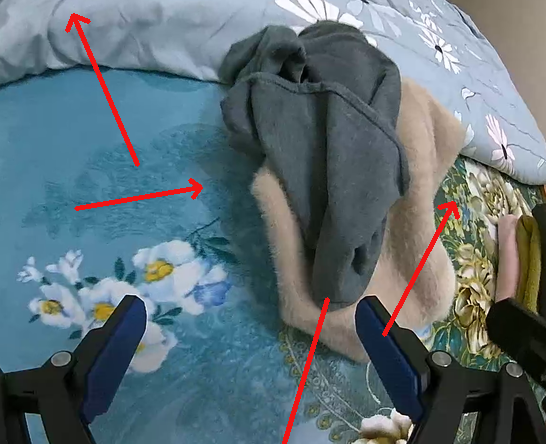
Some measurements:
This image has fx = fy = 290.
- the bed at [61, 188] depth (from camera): 10.1 in
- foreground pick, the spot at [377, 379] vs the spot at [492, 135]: The spot at [377, 379]
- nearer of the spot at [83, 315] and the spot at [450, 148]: The spot at [83, 315]
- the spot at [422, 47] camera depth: 17.5 in
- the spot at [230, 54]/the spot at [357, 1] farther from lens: The spot at [357, 1]
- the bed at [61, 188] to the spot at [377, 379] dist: 17.0 in
